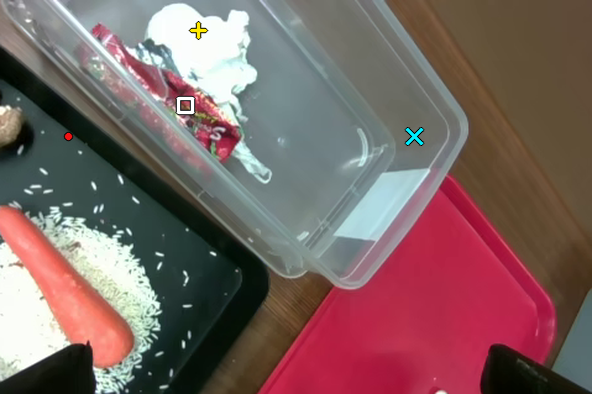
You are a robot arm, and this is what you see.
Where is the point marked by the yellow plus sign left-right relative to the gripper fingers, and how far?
Left by 73 millimetres
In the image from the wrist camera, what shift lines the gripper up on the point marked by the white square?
Left by 79 millimetres / up by 20 millimetres
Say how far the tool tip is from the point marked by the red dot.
280 millimetres
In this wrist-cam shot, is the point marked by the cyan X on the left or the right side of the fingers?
Right
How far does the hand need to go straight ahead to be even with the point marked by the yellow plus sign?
277 millimetres
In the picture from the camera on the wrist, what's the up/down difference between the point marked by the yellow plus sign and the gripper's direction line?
Up by 71 millimetres
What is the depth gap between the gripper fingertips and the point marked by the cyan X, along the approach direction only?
300 millimetres
